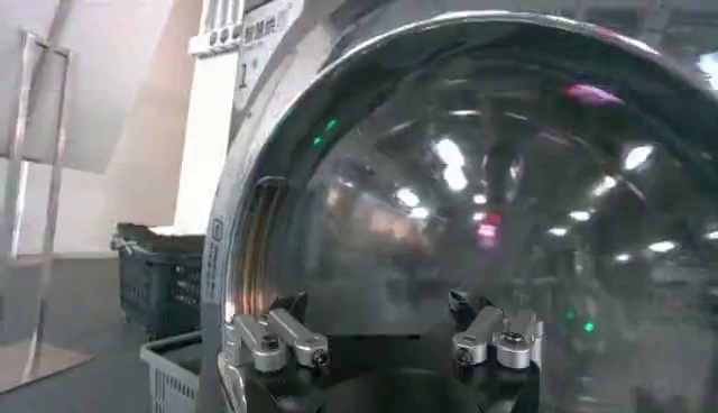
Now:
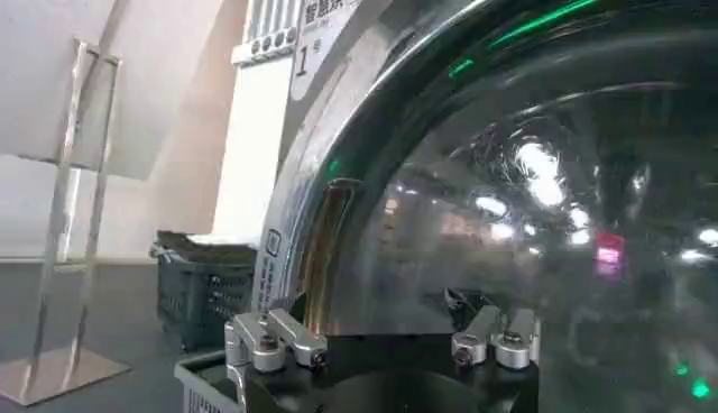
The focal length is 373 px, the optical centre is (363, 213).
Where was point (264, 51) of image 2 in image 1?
[221, 42]
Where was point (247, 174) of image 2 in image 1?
[208, 165]
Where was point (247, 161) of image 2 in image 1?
[207, 152]
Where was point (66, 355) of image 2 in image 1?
[26, 349]
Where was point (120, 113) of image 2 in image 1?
[74, 107]
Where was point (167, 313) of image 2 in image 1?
[131, 304]
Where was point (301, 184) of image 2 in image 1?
[238, 181]
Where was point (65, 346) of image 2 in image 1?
[24, 340]
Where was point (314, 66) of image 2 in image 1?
[252, 82]
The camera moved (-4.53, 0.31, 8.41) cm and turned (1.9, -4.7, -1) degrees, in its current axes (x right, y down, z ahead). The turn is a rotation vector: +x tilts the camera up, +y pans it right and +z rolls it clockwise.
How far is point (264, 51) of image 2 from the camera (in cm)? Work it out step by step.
In image 1: (221, 42)
Lens distortion: small
Corrected for the turn = (221, 42) rotated by (-1.9, 4.7, 1) degrees = (260, 59)
Shift in y = 59 − 51 = 8 px, too small to triangulate
Depth ≈ 174.6 cm
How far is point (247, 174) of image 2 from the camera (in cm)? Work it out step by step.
In image 1: (208, 165)
Lens distortion: small
Corrected for the turn = (208, 165) rotated by (-1.9, 4.7, 1) degrees = (244, 176)
Shift in x = 244 − 247 = -3 px, too small to triangulate
Depth ≈ 179.7 cm
